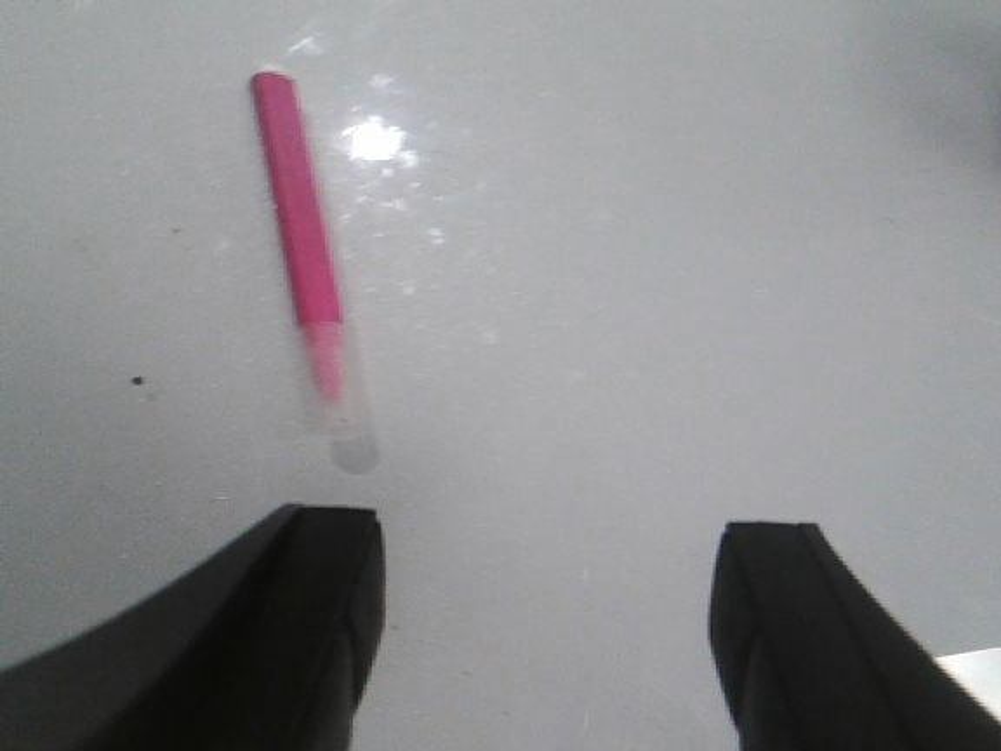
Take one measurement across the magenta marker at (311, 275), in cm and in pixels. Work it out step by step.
Actual size ≈ 12.8 cm
Edges: (271, 72), (342, 430)
Size in pixels = √((342 - 271)² + (430 - 72)²) = 365 px
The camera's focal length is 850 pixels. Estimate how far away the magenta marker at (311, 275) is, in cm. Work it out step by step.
Distance = focal length × actual size / size in pixels = 850 × 12.8 / 365 = 29.8 cm
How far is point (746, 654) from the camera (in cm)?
9.6
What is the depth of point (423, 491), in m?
0.28
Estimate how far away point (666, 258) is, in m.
0.30
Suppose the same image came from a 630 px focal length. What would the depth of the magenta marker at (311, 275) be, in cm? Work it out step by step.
Distance = focal length × actual size / size in pixels = 630 × 12.8 / 365 = 22.1 cm
